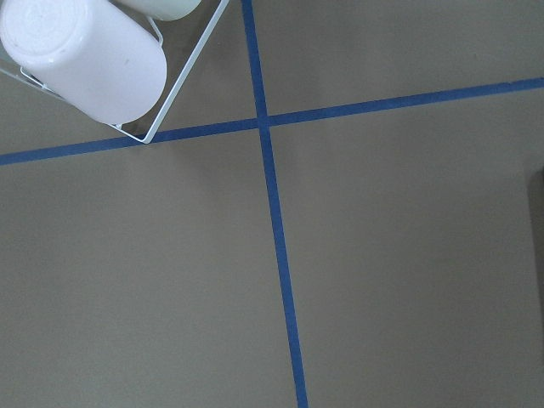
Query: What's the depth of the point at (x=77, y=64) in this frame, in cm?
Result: It's about 21.8cm away.
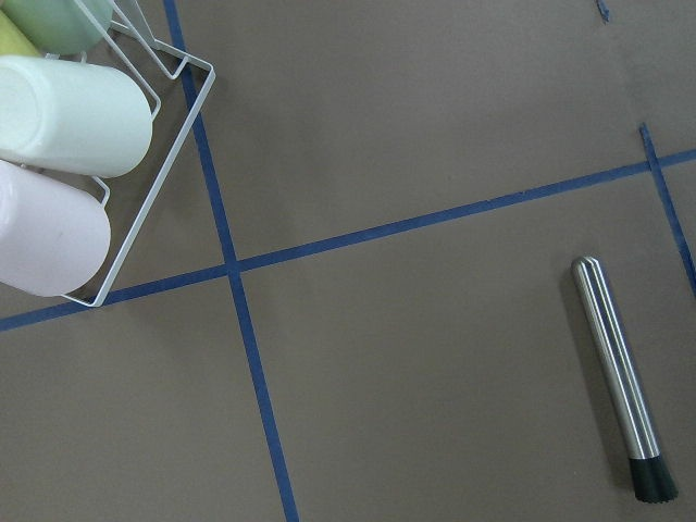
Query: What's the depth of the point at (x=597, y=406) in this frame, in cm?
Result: It's about 43.8cm away.
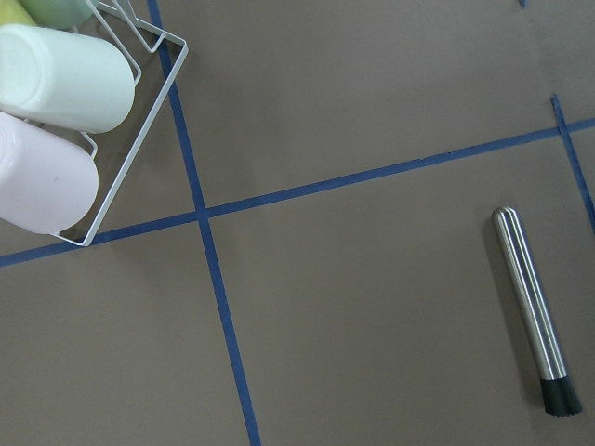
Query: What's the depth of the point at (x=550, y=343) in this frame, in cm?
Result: It's about 41.8cm away.
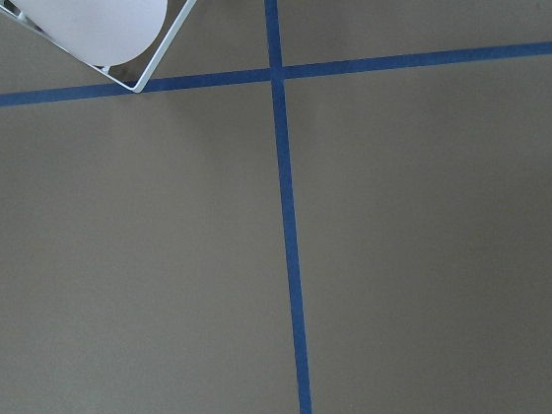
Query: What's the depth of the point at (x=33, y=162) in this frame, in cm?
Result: It's about 36.4cm away.
